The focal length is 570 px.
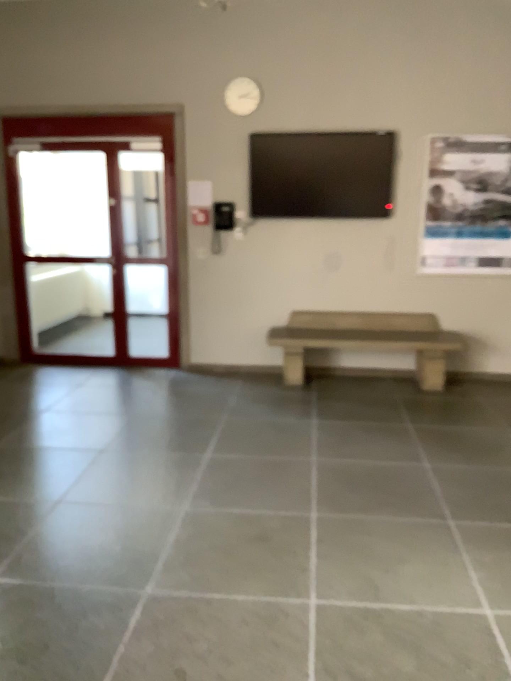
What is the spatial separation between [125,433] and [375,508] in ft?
6.05

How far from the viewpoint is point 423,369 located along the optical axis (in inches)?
193

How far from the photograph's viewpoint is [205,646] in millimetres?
2062

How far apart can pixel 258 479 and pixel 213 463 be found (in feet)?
1.15

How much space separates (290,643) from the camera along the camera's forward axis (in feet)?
6.78

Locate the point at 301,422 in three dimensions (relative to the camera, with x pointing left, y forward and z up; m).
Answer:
(-0.34, 4.22, -0.66)

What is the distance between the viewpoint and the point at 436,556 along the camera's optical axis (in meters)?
2.60

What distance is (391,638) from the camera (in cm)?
210

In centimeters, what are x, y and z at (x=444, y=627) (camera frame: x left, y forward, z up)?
(-72, 216, -111)

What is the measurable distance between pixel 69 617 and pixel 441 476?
2.16 meters

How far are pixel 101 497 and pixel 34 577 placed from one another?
682 mm

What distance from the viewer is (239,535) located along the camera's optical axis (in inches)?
109

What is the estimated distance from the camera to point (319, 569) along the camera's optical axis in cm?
250

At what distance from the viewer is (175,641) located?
6.87 feet

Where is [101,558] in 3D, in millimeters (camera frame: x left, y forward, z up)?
(689, 2576, -1015)

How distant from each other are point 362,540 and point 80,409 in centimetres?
258

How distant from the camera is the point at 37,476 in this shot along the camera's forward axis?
3.35m
